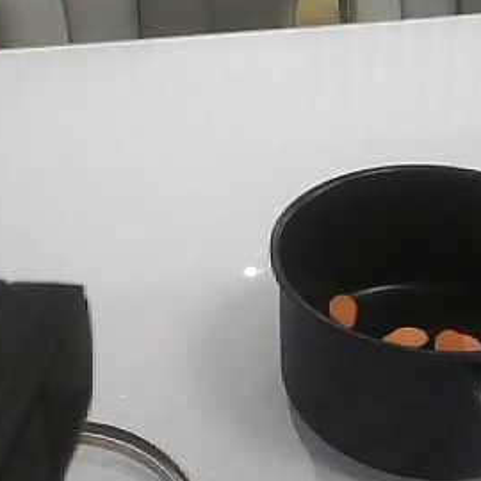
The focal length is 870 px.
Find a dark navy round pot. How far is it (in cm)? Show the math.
Pixel: (440, 248)
Opposite edges: (439, 166), (439, 478)
Apparent size = 478 - 166 = 312 px
Real size: about 17.6 cm
Depth = focal length * real size / apparent size = 870 * 17.6 / 312 = 49.1 cm
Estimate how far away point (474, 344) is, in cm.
49.4
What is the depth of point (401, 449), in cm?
41.4
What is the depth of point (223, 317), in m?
0.535
